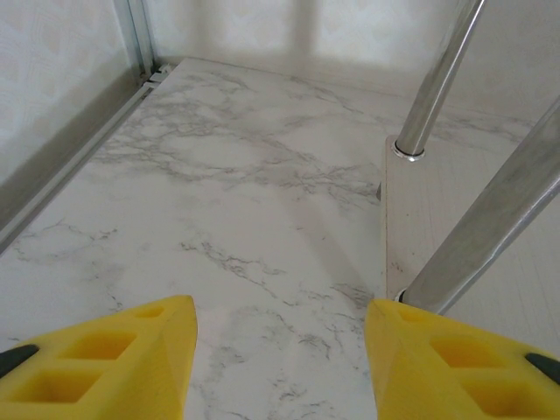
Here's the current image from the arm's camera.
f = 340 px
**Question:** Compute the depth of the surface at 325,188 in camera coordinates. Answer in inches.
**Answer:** about 14.6 inches

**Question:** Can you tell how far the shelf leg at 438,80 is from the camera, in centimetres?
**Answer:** about 25.9 centimetres

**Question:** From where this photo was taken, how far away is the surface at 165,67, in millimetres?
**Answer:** about 540 millimetres

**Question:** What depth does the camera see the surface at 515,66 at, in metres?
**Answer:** about 0.431 metres

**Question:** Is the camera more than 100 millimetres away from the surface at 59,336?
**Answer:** no

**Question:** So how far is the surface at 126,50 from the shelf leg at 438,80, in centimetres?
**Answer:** about 46.0 centimetres

